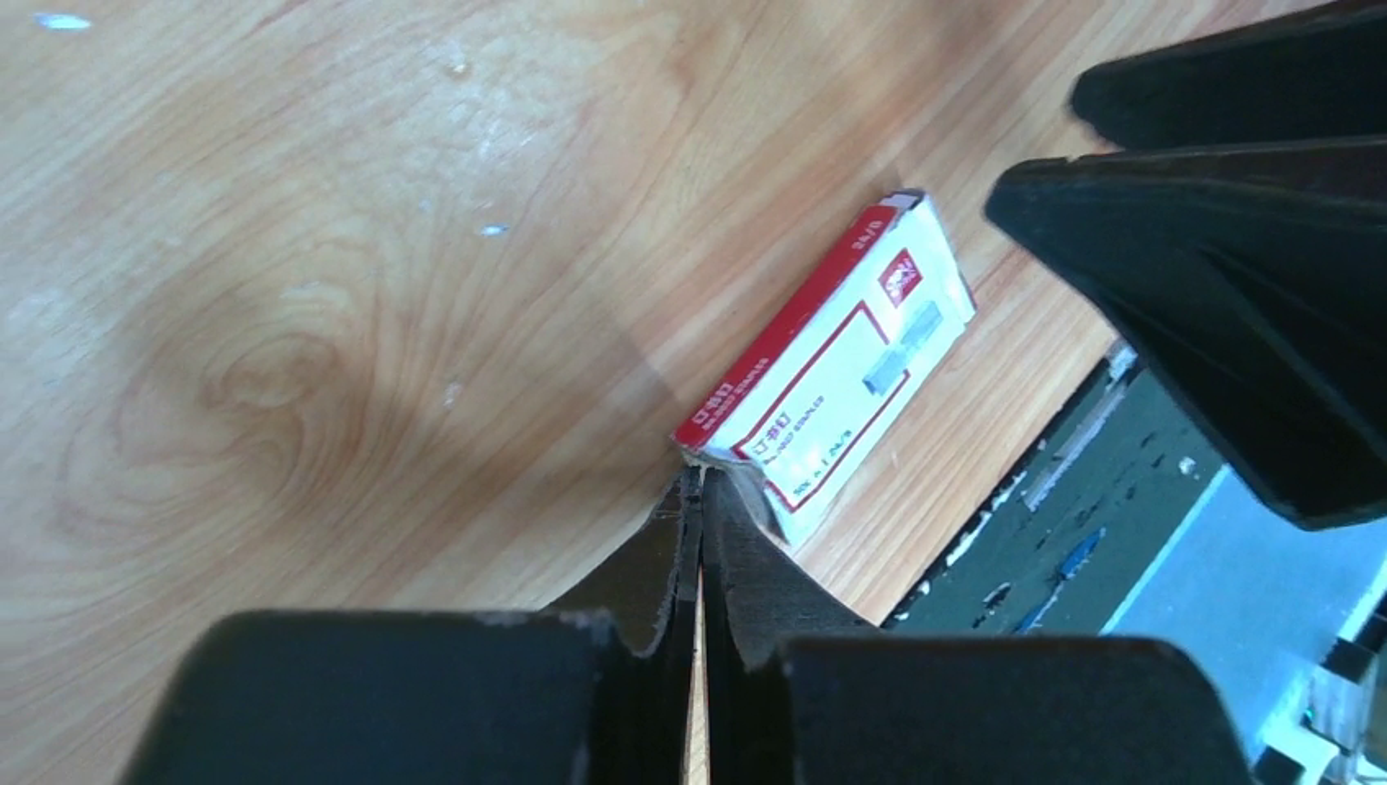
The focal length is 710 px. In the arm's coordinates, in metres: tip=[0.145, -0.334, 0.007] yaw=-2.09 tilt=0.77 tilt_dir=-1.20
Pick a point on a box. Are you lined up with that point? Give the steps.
Box: pixel (834, 373)
Spot straight below the gripper: (690, 475)
Gap right in the image ≈ 0.029 m
Gap up in the image ≈ 0.021 m
Image right, in the arm's axes = (cos(yaw), sin(yaw)) = (cos(-2.09), sin(-2.09)) = (-0.496, -0.868)
Image up, in the arm's axes = (-sin(yaw), cos(yaw)) = (0.868, -0.496)
Move = gap right × image right + gap up × image up = 0.029 × (-0.496, -0.868) + 0.021 × (0.868, -0.496) = (0.004, -0.036) m
Goal = tip + move = (0.145, -0.334) + (0.004, -0.036) = (0.149, -0.370) m
Length of the move = √(0.004² + (-0.036)²) = 0.036 m
Lined up (within 0.02 m)? 0.036 ≥ 0.02, so no
